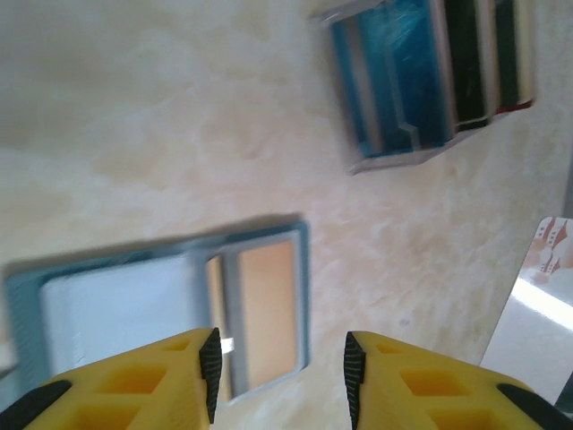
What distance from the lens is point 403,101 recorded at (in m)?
0.215

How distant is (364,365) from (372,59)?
192 mm

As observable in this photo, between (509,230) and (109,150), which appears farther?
(509,230)

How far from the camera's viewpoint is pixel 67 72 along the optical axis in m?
0.143

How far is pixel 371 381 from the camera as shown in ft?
0.227

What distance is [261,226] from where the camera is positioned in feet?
0.697

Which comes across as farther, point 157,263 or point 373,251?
point 373,251

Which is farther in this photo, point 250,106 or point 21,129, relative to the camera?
point 250,106

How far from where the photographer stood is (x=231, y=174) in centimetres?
19.6

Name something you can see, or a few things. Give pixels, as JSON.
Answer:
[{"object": "clear plastic box", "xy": [403, 159]}]

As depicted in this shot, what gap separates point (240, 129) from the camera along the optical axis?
0.195m

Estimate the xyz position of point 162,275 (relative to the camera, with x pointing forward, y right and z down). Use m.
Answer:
(0.175, -0.059, 0.029)

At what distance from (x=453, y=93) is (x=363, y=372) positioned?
20.1 centimetres

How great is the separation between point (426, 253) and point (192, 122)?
25.3 cm

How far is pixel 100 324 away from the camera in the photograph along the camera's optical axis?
6.26 inches

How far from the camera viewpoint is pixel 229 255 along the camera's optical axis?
19.4 centimetres

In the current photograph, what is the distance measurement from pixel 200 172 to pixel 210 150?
0.013 m

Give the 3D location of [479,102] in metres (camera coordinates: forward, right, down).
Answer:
(0.220, 0.125, -0.073)
